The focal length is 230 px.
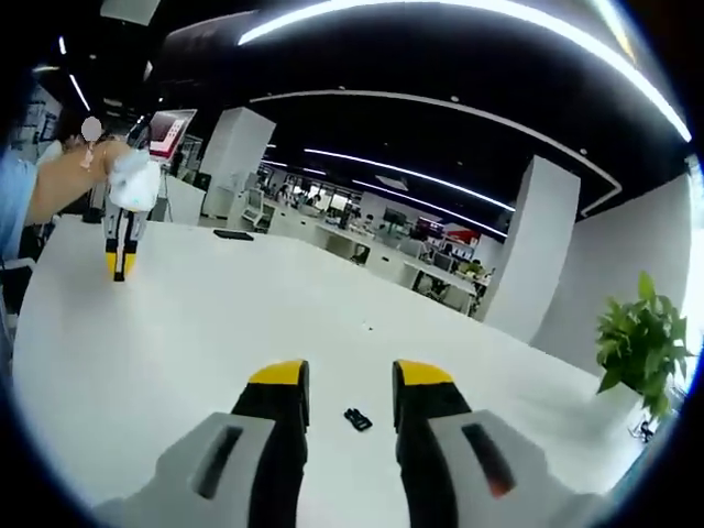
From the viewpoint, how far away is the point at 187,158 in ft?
13.30

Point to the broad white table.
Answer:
(199, 330)

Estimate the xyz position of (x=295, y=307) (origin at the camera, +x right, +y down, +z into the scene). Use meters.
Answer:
(-0.110, 0.089, 0.455)

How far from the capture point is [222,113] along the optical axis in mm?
3653

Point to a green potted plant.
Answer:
(644, 341)

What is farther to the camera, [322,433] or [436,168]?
[436,168]

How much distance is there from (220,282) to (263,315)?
0.13 m

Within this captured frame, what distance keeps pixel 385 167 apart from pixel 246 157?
2.69m

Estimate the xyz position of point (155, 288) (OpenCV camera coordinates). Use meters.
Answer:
(-0.319, 0.042, 0.283)

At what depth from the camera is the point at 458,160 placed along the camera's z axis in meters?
2.99

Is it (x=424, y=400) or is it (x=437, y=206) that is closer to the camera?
(x=424, y=400)

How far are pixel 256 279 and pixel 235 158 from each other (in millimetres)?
4285

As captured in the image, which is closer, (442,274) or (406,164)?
(442,274)

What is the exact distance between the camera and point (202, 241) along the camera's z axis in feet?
1.94

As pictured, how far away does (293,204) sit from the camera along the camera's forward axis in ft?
14.45

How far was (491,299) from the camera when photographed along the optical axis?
6.898 ft

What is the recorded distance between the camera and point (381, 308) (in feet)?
2.10

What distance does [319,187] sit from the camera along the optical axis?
4420 millimetres

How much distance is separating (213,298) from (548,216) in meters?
2.65
